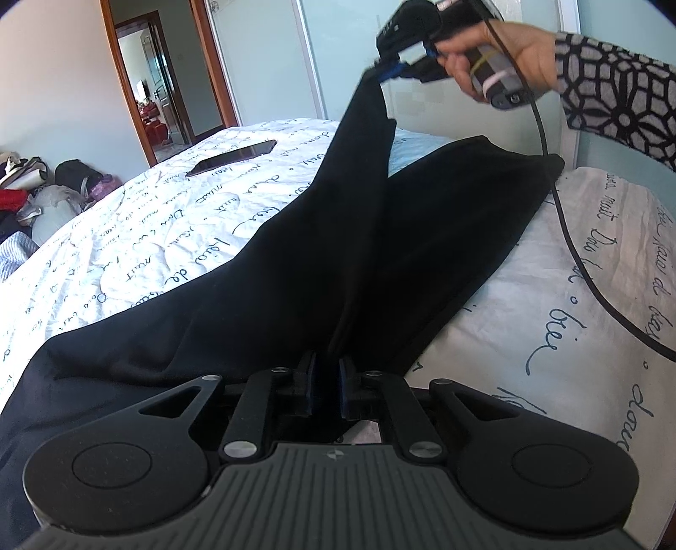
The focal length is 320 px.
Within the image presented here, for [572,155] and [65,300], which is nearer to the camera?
[65,300]

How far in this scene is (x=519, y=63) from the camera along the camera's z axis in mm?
174

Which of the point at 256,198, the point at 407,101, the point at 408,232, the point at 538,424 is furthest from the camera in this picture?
the point at 407,101

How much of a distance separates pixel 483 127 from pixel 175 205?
597mm

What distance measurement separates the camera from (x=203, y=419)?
7.0cm

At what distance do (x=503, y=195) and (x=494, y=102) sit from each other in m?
0.080

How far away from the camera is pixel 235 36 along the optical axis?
998 mm

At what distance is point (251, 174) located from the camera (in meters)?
0.389

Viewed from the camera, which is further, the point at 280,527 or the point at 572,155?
the point at 572,155

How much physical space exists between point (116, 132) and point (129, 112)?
187 mm

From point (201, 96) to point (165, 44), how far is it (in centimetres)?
92.8

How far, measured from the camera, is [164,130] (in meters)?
3.519

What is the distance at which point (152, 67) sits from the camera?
2.934m

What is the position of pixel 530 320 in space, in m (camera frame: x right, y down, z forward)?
(0.105, 0.020, 0.144)

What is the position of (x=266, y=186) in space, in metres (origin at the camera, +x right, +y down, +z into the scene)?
(-0.078, -0.111, 0.345)

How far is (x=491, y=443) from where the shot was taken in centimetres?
5.8

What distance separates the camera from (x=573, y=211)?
0.202 m

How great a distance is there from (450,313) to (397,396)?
3.54 inches

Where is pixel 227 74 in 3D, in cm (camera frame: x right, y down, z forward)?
(-52.4, -102.2, 123.3)

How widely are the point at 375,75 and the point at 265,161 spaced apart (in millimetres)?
192

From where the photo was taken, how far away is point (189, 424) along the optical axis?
65mm

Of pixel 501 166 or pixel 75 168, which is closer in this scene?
pixel 501 166

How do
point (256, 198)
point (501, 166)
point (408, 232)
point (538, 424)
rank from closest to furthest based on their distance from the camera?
point (538, 424) → point (408, 232) → point (501, 166) → point (256, 198)
